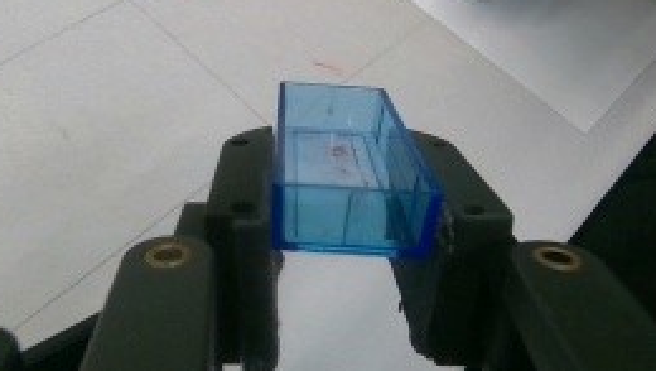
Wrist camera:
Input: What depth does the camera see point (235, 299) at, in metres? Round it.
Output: Approx. 0.09 m
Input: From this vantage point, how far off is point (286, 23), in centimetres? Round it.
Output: Approx. 25 cm
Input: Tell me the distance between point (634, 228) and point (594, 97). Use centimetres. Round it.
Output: Approx. 6 cm
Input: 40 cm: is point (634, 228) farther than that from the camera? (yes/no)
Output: No
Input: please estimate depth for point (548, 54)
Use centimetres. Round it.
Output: Approx. 27 cm
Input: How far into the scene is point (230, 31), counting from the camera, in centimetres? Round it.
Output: Approx. 24 cm
